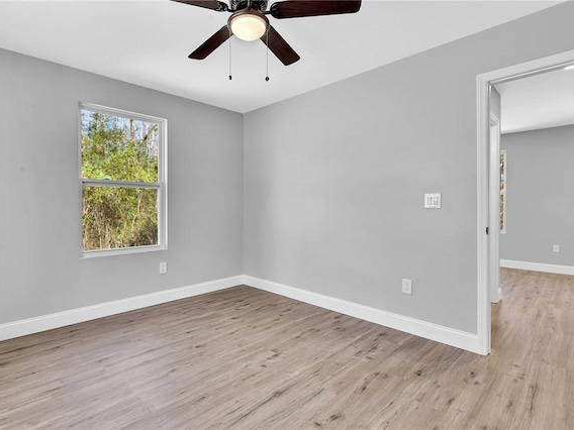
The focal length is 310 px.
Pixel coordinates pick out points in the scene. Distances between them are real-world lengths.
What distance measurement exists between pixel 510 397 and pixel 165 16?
3333 mm

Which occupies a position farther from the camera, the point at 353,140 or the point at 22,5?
the point at 353,140

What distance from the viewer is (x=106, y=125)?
3.21m

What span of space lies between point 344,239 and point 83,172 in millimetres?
2759

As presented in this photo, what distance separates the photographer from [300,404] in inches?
71.5

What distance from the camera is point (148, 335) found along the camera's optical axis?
8.85ft

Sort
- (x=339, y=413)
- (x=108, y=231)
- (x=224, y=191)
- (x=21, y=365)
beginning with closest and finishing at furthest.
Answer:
(x=339, y=413) < (x=21, y=365) < (x=108, y=231) < (x=224, y=191)

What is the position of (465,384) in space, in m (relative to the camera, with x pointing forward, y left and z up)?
(2.05, -1.14, -1.08)

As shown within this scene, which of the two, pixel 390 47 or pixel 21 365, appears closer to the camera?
pixel 21 365

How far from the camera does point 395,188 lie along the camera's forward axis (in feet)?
9.76

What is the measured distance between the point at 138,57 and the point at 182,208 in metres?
1.72

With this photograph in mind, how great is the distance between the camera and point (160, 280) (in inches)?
142

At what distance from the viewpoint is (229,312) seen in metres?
3.32

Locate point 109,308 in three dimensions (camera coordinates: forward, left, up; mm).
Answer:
(3163, 1848, -972)

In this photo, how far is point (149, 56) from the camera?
8.93 feet

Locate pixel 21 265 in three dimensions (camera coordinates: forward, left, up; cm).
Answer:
(264, 234, -45)

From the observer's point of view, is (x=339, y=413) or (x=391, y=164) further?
(x=391, y=164)

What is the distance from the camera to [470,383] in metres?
2.07

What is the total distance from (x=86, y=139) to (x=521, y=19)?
3825mm

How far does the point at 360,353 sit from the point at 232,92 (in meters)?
3.04

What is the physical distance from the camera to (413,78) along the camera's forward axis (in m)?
2.84

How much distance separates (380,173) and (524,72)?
1.26 metres

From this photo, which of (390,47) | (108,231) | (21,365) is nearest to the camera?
(21,365)
